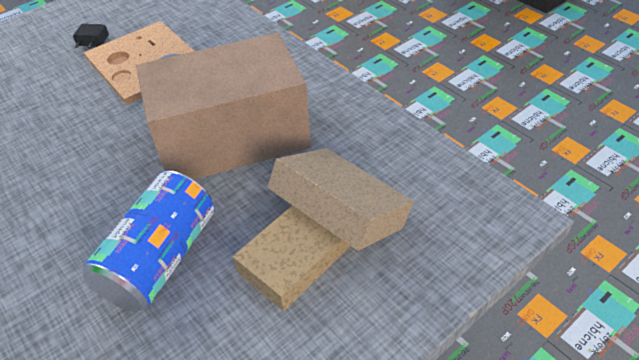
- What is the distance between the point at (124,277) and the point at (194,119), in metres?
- 0.172 meters
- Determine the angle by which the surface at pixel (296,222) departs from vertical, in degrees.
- 90 deg
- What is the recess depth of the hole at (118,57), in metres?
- 0.009 meters
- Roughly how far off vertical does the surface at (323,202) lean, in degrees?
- 29 deg
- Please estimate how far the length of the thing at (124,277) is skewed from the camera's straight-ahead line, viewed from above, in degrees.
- 26 deg
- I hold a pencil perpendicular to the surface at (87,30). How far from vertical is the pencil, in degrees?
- 2 deg
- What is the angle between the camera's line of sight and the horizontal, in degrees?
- 48 deg
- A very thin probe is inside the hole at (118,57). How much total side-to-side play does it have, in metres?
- 0.030 meters
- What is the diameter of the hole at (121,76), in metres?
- 0.025 meters
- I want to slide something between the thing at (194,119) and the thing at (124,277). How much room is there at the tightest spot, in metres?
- 0.027 meters
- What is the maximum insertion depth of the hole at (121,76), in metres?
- 0.004 meters
